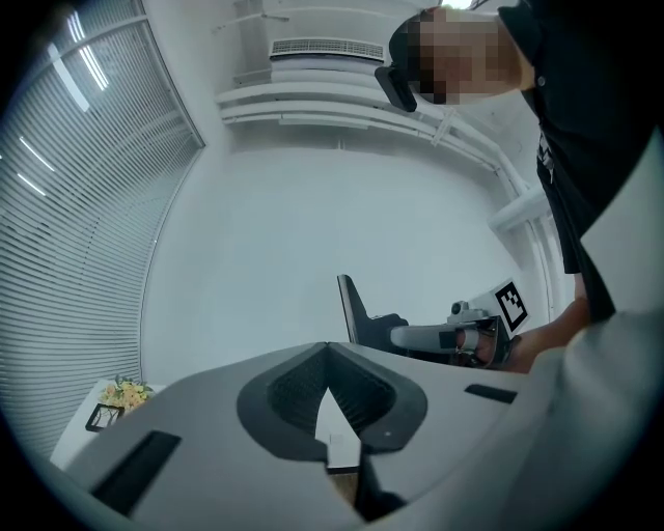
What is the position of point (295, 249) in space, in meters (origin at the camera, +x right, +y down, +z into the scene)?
(-0.235, -0.102, 0.993)

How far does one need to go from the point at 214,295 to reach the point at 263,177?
3.166 ft

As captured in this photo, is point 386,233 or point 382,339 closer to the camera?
point 382,339

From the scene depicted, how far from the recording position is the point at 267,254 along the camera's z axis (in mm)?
968

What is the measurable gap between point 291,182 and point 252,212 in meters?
0.381

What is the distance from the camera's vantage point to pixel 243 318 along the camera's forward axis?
0.857 meters

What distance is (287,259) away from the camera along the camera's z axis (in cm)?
97.3

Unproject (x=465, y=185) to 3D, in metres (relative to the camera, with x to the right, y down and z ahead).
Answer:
(1.515, -0.909, 1.336)

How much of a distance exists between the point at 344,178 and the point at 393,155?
667 millimetres

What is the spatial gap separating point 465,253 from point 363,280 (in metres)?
0.983

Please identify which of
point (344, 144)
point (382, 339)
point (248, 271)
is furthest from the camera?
point (344, 144)

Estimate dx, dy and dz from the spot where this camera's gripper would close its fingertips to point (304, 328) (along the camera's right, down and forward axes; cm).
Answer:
(-16.7, 32.1, 77.0)

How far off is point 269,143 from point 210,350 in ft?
5.879

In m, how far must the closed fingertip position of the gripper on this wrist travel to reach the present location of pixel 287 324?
0.865

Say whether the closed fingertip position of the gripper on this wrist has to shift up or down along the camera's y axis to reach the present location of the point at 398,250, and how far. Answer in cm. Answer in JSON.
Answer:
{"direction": "up", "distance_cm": 15.8}

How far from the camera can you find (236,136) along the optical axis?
3.857ft

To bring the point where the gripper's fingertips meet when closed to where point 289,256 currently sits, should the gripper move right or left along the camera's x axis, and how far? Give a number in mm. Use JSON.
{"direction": "left", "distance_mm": 273}

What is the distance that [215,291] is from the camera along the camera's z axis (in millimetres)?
873

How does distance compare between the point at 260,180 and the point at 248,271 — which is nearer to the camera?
the point at 248,271

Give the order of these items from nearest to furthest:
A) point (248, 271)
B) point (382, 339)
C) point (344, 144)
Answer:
point (382, 339) < point (248, 271) < point (344, 144)

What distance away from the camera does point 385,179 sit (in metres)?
1.212

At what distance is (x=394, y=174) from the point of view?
1.241 metres

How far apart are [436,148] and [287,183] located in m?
1.843

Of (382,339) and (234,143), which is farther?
(234,143)

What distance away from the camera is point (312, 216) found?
41.83 inches

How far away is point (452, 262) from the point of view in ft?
3.537

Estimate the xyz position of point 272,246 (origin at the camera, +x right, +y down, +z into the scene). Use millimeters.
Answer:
(-388, -124, 985)
